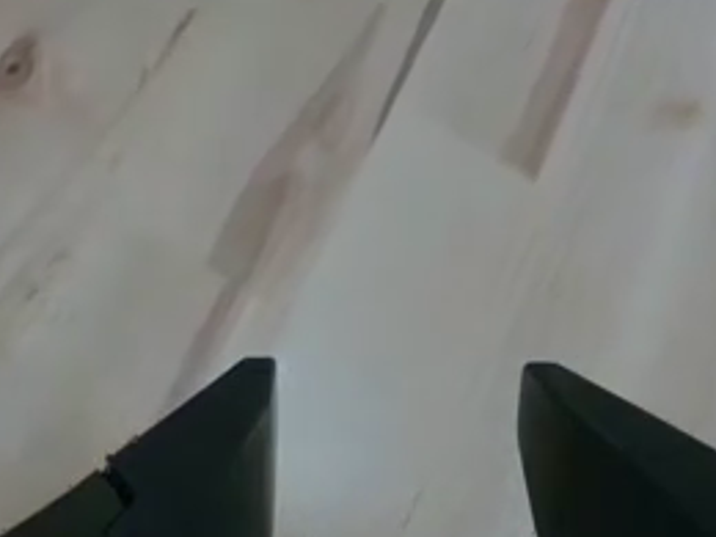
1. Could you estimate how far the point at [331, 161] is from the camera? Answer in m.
0.228m
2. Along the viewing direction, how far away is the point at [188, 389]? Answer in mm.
204mm
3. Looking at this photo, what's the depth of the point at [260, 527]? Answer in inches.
3.6in
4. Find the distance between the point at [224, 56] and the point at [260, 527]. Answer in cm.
15.8cm
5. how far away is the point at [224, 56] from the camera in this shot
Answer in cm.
22.5cm
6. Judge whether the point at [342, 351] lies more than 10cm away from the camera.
Yep
